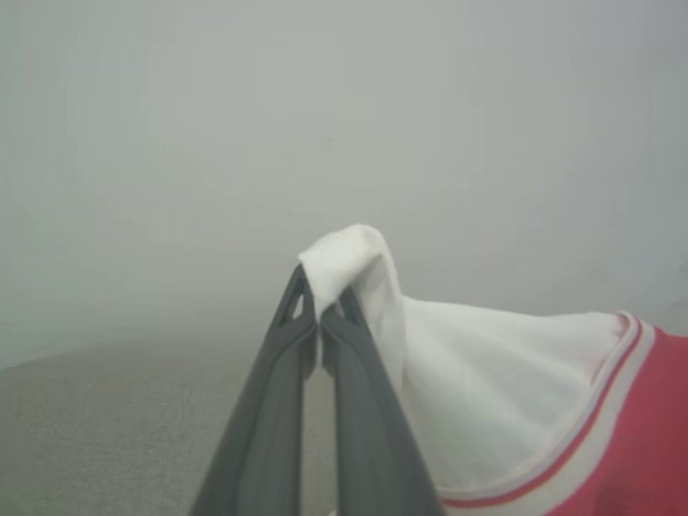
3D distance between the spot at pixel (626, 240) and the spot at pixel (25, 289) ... 0.973 meters.
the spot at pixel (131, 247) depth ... 0.510 meters.
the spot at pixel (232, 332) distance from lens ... 0.585 meters.
